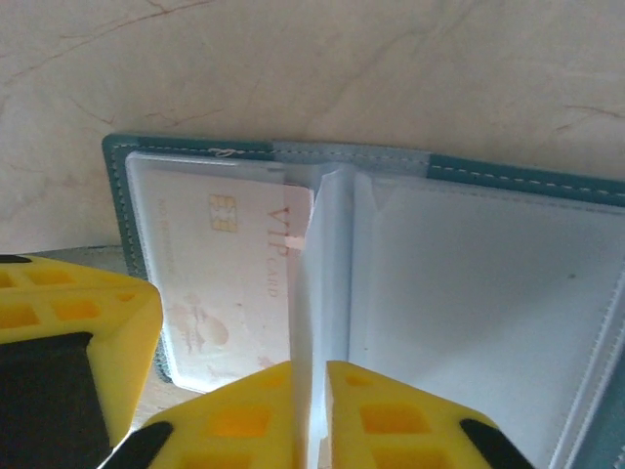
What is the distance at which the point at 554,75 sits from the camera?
8.4 centimetres

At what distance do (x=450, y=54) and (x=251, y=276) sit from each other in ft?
0.26

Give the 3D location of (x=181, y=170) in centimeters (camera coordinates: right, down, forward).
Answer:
(-3.7, -1.9, 11.1)

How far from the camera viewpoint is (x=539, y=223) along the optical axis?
9.4 cm

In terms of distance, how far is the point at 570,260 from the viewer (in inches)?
3.75

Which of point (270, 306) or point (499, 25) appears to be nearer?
point (499, 25)

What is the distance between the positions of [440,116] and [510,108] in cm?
1.5

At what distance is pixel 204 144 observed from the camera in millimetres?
111

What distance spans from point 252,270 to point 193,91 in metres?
0.06

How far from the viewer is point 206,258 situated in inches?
4.78

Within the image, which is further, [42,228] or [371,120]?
[42,228]

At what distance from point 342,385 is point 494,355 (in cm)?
5.9

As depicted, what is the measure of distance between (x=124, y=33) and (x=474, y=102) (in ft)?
0.32

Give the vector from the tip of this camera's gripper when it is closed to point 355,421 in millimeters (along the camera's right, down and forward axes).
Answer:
(7, -4, -29)

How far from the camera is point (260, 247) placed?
0.372 feet

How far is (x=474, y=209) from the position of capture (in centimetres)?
9.7

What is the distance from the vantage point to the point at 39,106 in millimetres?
127

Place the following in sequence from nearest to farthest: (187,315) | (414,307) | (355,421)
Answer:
(355,421) < (414,307) < (187,315)

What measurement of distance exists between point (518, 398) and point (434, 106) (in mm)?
89

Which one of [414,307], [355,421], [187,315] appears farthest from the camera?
[187,315]

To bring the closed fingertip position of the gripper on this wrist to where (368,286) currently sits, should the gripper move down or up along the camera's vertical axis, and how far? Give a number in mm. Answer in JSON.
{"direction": "up", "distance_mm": 20}

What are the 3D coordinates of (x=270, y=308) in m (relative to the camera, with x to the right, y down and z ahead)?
(-0.012, 0.023, 0.122)

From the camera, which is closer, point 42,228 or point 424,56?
point 424,56

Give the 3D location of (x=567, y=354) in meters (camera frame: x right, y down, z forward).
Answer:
(0.072, 0.033, 0.105)

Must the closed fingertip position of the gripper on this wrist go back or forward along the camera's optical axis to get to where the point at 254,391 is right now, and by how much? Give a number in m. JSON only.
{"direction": "back", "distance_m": 0.019}

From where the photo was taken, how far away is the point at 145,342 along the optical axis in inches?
4.11

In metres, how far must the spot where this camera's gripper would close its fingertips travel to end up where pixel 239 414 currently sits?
0.03
